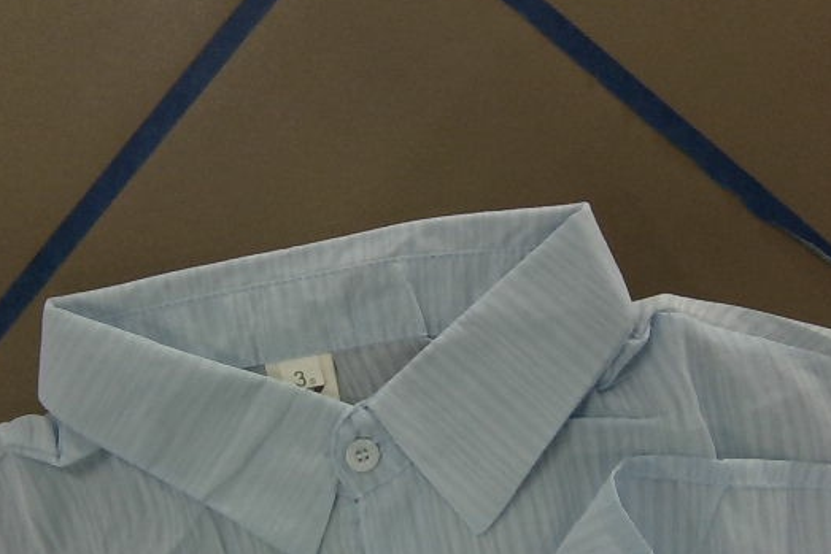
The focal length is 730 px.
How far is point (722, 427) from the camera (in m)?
0.266
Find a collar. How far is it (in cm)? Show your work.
Position in the image: (515, 292)
Opposite edges: (94, 441), (618, 345)
Size in pixels = √((618 − 94)² + (441 − 345)²) = 533 px
True size ≈ 19.5 cm
Distance from the camera = focal length × true size / size in pixels = 730 × 19.5 / 533 = 26.7 cm
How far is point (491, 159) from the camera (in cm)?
26.9
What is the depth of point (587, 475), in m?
0.269
